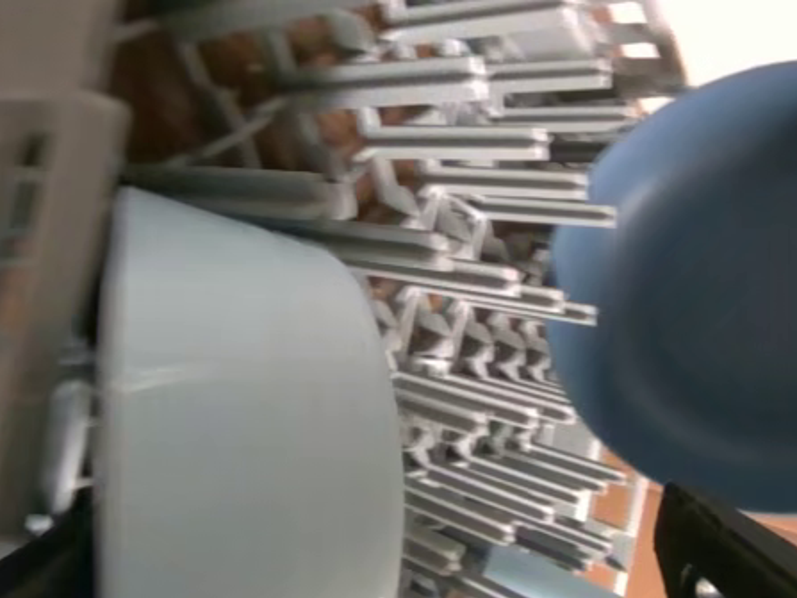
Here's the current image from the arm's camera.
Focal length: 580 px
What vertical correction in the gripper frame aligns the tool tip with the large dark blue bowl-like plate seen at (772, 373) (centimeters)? down by 6.9
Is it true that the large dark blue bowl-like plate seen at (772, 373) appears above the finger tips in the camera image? yes
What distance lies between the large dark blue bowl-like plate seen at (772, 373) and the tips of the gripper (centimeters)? 25.6
